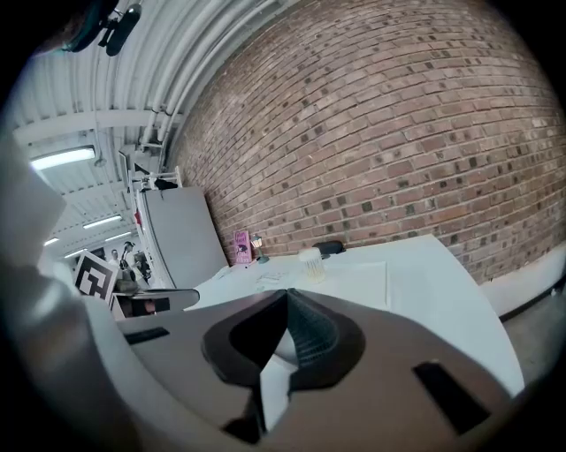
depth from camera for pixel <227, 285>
~25.8 in
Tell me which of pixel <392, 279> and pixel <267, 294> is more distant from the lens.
pixel <392, 279>
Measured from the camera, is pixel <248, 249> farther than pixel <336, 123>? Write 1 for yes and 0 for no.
1
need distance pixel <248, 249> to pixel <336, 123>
~36.1 in
